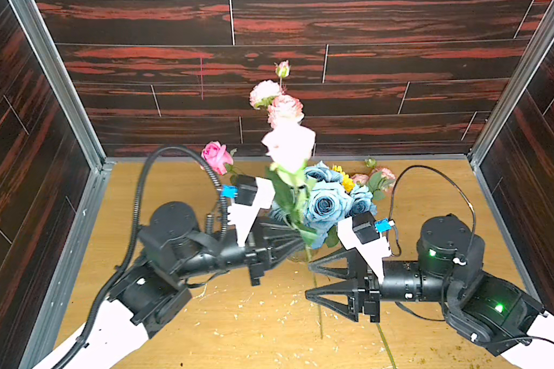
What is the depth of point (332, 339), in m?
0.878
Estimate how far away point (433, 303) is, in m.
0.524
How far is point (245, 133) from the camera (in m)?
1.180
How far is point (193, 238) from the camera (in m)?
0.470
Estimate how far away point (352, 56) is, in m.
0.958
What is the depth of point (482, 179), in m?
1.236
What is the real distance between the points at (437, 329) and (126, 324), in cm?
70.9
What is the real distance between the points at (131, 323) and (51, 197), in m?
0.682
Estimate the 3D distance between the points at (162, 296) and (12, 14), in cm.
77.0
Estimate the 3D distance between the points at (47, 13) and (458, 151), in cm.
120.1
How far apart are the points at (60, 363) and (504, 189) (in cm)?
115.9
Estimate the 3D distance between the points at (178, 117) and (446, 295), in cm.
85.6
